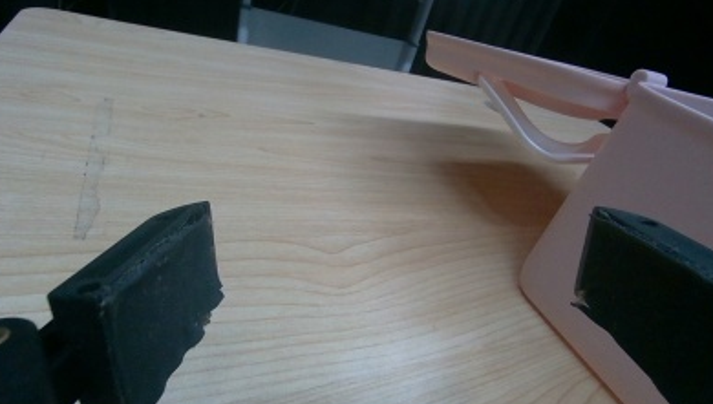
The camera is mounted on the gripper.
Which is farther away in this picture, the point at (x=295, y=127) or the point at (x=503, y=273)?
The point at (x=295, y=127).

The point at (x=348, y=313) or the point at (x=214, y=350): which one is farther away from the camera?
The point at (x=348, y=313).

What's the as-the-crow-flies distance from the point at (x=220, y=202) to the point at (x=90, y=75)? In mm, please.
172 millimeters.

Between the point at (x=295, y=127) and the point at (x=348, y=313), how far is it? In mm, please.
185 millimeters.

